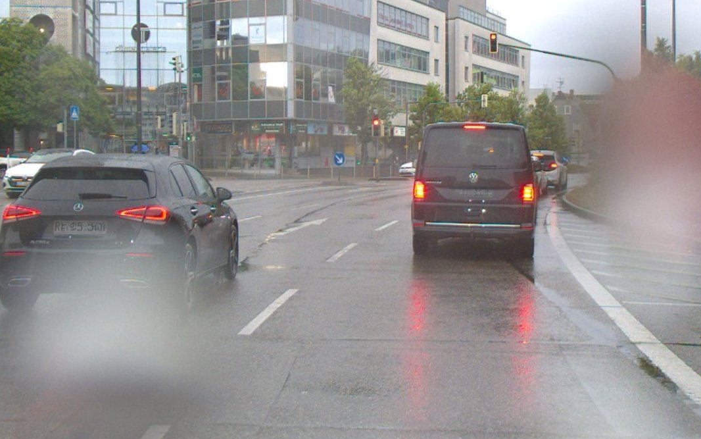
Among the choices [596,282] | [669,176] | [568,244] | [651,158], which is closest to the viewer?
[596,282]

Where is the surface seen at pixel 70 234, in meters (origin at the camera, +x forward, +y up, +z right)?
(9.15, -0.12, -2.41)

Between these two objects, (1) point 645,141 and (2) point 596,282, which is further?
(1) point 645,141

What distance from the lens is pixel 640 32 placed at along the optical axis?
116 ft

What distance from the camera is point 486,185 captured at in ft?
50.5

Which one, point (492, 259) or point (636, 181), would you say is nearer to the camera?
point (492, 259)

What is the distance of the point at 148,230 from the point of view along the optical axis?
9.31m

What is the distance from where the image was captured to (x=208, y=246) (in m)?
9.27

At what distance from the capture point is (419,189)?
15624mm

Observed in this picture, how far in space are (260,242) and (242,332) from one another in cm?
860

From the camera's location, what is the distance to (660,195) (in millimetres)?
21546

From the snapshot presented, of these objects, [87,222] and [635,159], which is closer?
[87,222]

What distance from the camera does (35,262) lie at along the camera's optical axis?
909cm

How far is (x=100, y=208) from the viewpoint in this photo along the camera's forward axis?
30.0ft

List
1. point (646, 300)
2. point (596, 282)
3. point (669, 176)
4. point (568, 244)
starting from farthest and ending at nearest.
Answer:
1. point (669, 176)
2. point (568, 244)
3. point (596, 282)
4. point (646, 300)

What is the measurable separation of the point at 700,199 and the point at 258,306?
12.4m

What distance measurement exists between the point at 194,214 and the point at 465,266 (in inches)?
264

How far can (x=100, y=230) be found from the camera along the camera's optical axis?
359 inches

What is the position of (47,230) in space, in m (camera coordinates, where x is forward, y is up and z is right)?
(9.29, -0.09, -2.64)

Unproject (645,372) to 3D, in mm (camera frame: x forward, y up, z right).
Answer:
(7517, -1023, 2074)

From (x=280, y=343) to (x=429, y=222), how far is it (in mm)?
7362

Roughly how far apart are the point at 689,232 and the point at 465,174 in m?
5.72

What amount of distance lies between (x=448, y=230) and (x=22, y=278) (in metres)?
7.58
